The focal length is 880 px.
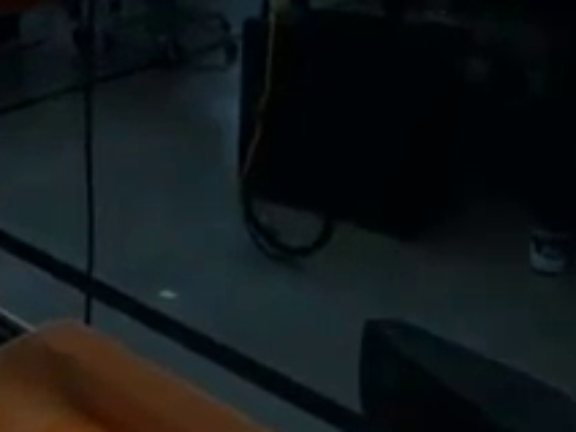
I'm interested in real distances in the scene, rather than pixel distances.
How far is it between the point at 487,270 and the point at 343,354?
642 mm

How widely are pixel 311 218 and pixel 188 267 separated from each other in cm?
53.6

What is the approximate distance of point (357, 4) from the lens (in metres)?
3.239

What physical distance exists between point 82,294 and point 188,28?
213.1 cm

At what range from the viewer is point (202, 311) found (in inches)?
95.42

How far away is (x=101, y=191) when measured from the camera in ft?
10.015

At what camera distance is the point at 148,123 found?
3655 millimetres

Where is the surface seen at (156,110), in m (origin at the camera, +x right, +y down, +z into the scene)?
(-0.573, -0.456, 3.783)

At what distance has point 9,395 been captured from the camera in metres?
0.526

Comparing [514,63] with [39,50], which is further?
[39,50]

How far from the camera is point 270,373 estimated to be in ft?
7.173

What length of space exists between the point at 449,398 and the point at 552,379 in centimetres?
229.4

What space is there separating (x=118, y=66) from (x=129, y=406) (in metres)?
3.795

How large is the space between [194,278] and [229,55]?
6.683 ft

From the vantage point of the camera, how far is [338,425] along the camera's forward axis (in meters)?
2.038

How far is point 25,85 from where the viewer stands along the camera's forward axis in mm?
3643

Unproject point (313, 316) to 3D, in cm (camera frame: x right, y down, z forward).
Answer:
(5.7, 26.9, 244.3)

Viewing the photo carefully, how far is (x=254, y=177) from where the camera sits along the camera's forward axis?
10.179ft

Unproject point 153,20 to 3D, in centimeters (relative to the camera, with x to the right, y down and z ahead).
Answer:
(-61.7, -89.2, 399.2)

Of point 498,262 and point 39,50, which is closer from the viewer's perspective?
point 498,262
